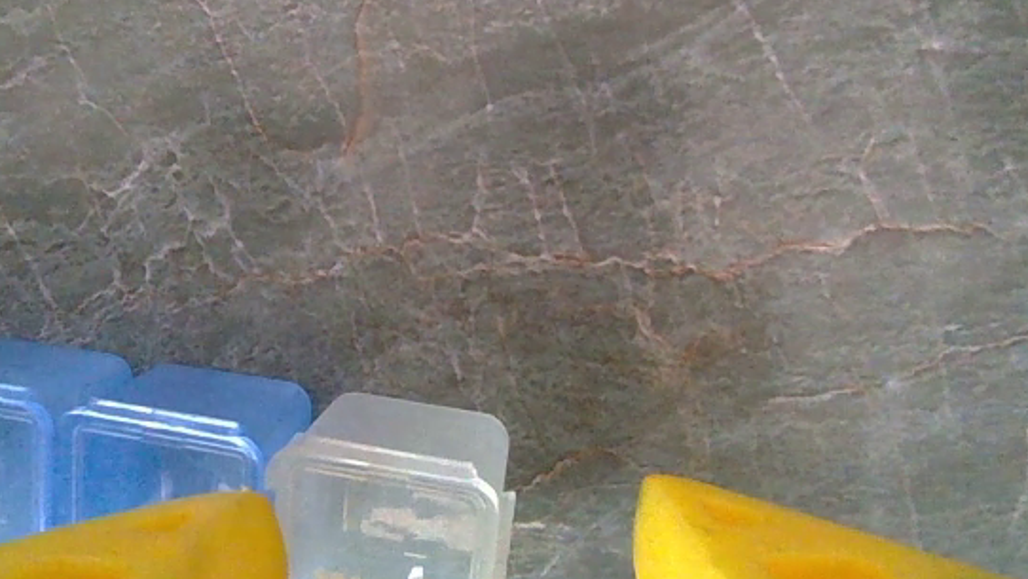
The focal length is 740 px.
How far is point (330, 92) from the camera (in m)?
0.10
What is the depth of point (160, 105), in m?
0.11
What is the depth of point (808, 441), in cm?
10.0
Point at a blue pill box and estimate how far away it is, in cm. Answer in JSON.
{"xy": [188, 429], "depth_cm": 9.0}
